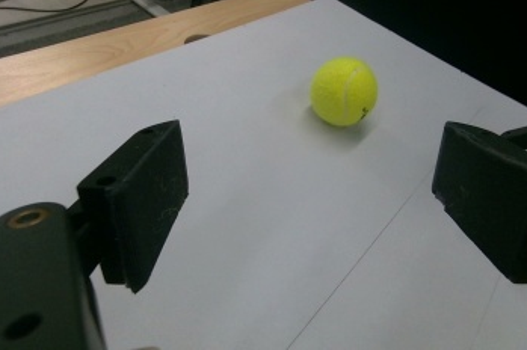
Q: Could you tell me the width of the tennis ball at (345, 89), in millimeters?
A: About 61 millimeters.
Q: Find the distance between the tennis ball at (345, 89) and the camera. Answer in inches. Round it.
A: The depth is 12 inches.
